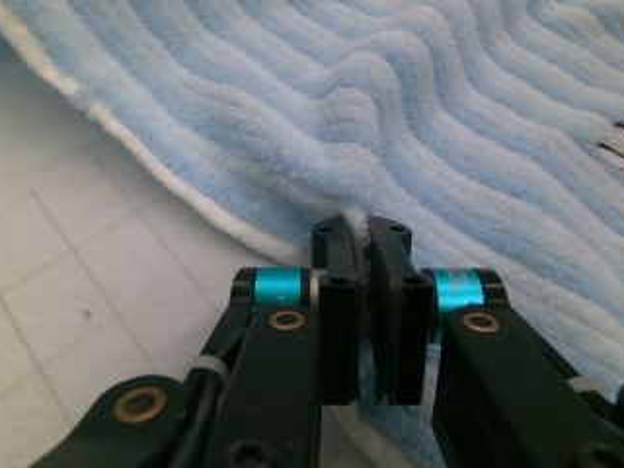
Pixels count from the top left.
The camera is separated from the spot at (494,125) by 148mm.
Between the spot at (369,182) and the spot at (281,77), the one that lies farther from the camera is the spot at (281,77).
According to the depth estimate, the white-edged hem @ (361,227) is 103mm from the camera.
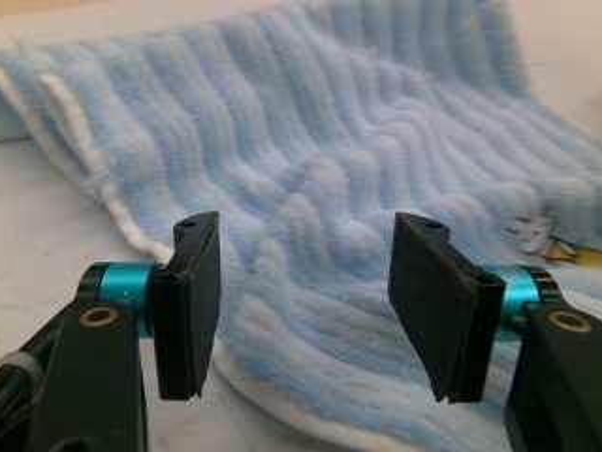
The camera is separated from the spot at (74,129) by 147mm.
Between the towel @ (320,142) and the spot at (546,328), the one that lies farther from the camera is the towel @ (320,142).
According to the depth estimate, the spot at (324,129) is 203mm from the camera.
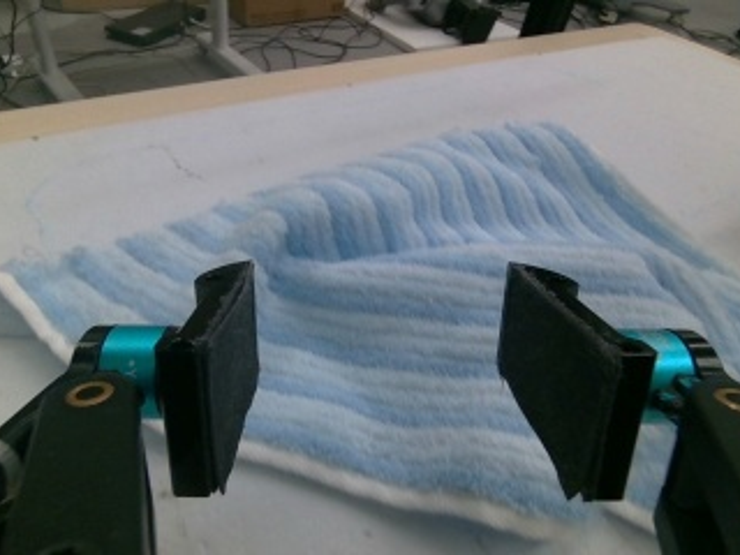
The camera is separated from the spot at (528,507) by 151mm.
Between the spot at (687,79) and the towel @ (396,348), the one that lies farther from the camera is the spot at (687,79).
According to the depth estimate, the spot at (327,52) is 2039mm from the camera.
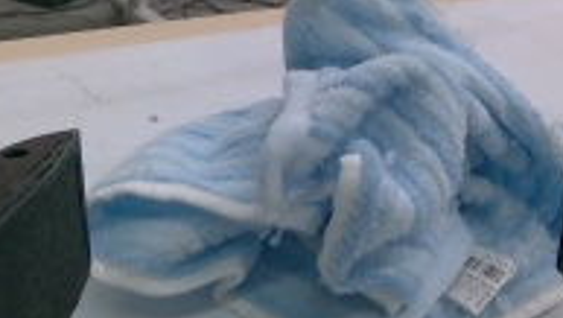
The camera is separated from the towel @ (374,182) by 192mm.
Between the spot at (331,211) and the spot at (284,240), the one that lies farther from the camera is the spot at (284,240).
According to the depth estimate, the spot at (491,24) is 514mm from the camera.
